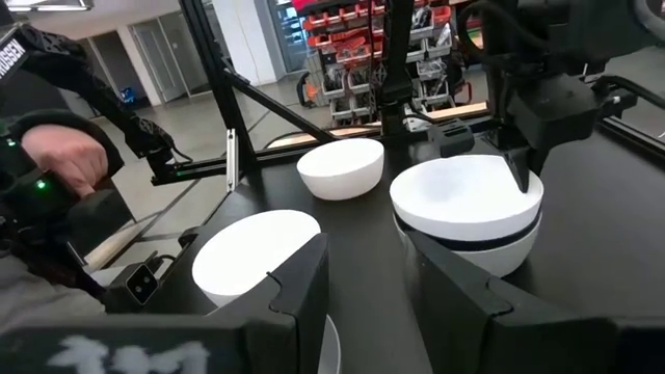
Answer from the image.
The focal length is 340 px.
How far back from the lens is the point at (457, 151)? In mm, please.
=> 337
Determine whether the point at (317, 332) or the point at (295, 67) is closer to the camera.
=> point at (317, 332)
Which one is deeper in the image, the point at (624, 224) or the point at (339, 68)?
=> point at (339, 68)
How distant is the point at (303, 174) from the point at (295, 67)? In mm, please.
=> 5016
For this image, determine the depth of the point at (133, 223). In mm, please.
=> 2742
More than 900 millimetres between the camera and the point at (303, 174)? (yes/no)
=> no
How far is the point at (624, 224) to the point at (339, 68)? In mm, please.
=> 2103
